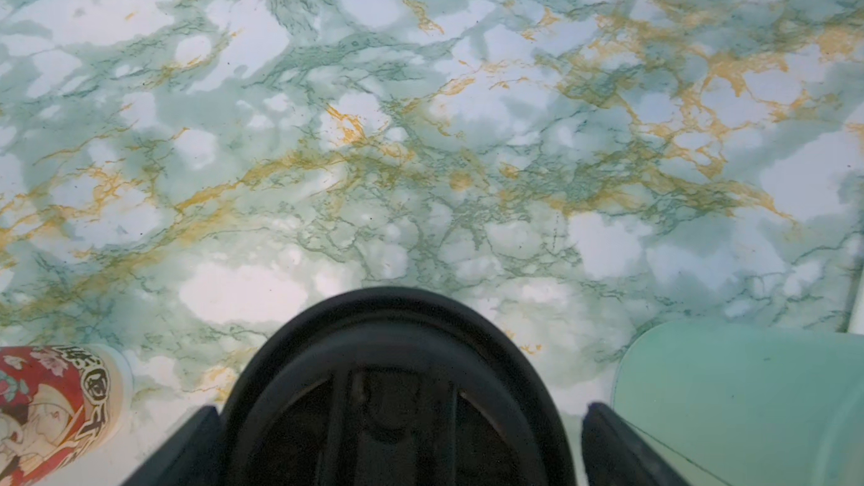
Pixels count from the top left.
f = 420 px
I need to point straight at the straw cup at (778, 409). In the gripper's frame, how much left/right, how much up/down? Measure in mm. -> 134 millimetres to the right, 41 millimetres down.
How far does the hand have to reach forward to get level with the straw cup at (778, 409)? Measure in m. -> 0.037 metres.
